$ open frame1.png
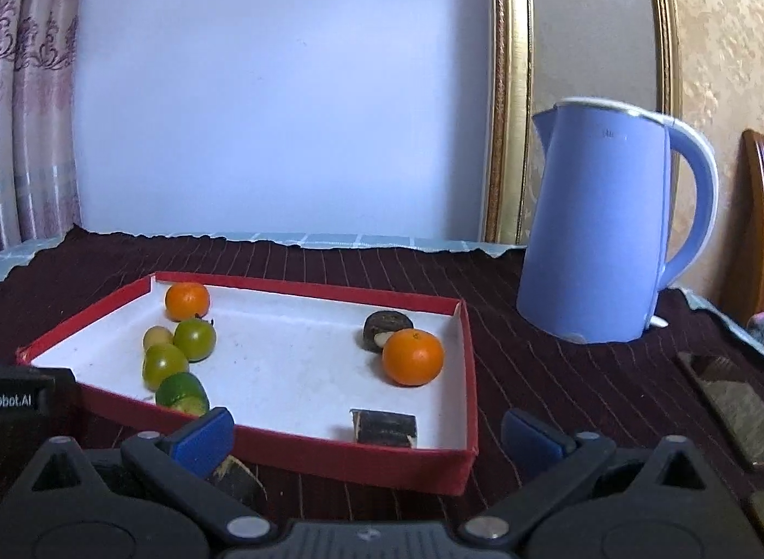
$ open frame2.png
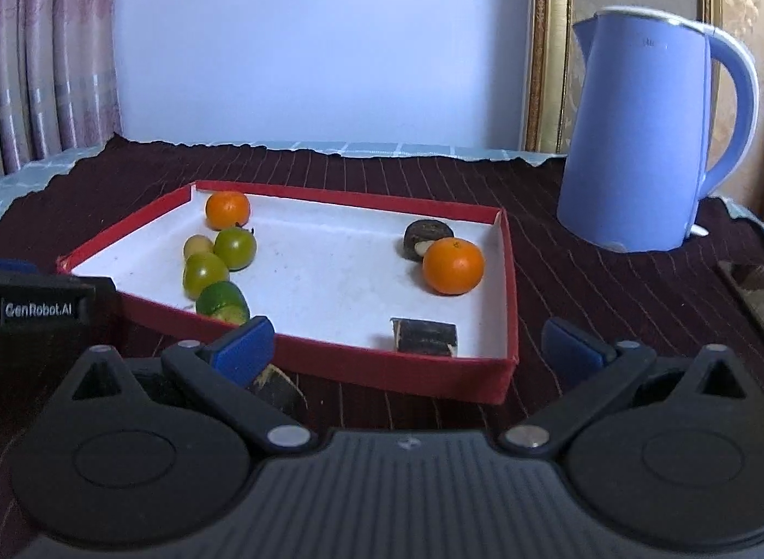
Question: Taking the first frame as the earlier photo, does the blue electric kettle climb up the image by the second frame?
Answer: Yes

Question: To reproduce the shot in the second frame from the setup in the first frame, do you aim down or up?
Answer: Down

